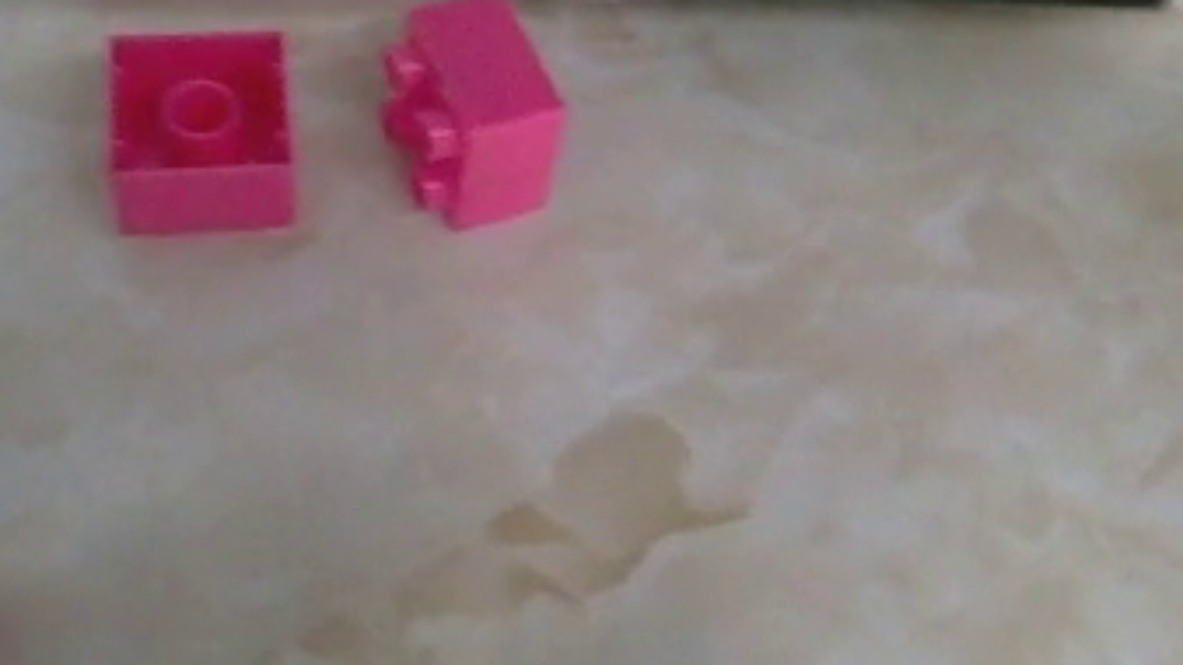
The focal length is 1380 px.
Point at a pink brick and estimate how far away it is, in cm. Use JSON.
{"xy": [201, 103], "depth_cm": 25.0}
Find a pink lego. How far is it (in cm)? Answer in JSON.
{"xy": [474, 113], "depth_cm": 24.3}
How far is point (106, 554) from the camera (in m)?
0.223
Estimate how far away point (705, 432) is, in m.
0.253
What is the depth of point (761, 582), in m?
0.239
